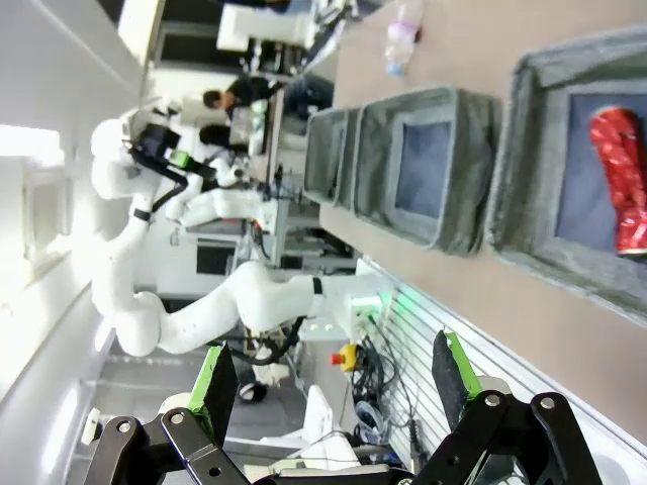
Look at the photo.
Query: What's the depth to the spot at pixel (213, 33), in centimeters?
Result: About 532.1 cm from the camera.
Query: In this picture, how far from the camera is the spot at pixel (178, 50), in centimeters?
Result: Close to 526.7 cm.
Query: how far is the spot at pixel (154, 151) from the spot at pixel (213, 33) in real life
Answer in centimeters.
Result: approx 603.5 cm
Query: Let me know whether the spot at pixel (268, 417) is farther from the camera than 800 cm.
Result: no
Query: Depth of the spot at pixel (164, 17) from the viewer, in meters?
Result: I'd estimate 4.982 m.
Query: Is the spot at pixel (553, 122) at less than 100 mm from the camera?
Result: no
